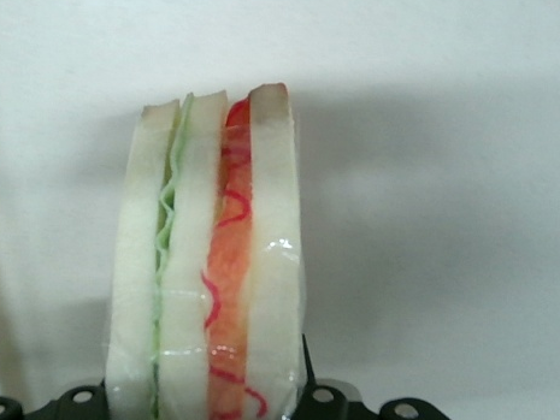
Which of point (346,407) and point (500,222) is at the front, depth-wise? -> Point (346,407).
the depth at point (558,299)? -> Approx. 20.8 cm.
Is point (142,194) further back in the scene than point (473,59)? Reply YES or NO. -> NO.
